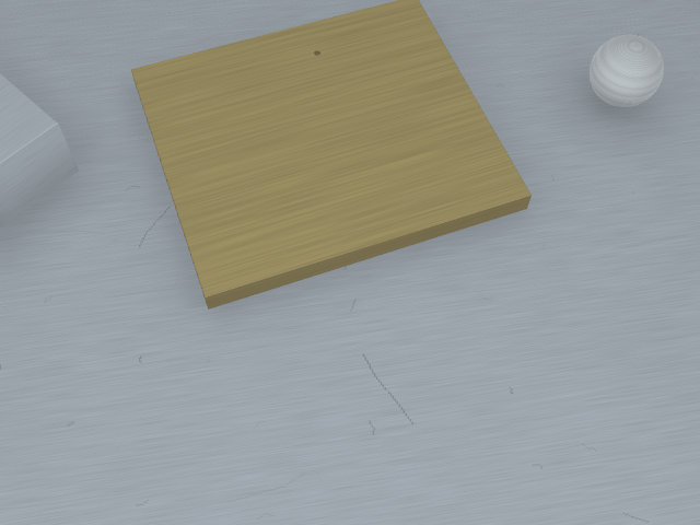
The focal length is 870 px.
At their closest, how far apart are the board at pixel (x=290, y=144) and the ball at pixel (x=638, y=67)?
around 7 cm
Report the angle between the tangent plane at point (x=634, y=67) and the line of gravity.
around 53 degrees
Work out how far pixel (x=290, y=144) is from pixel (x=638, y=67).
around 21 cm
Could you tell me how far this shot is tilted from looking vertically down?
around 30 degrees
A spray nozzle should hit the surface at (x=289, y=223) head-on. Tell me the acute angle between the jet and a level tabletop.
around 90 degrees
